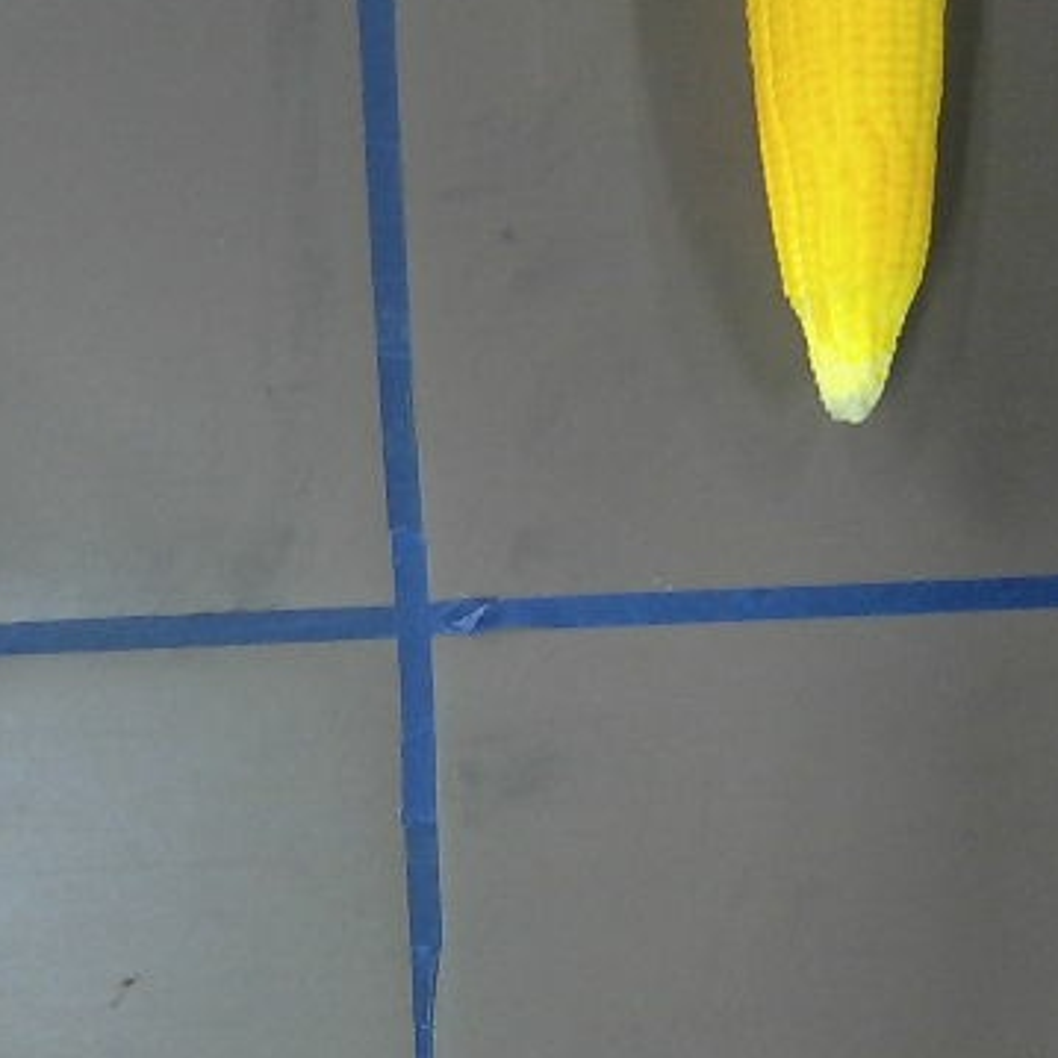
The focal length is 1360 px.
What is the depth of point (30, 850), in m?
0.414
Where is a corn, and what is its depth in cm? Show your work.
Position in the image: (841, 4)
Opposite edges: (764, 176), (932, 176)
Span in the image = 932 - 764 = 168 px
Physical span ~ 4.3 cm
Depth = focal length * physical span / span in the image = 1360 * 4.3 / 168 = 34.8 cm
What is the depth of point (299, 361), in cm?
38.9
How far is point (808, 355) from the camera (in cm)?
39.2
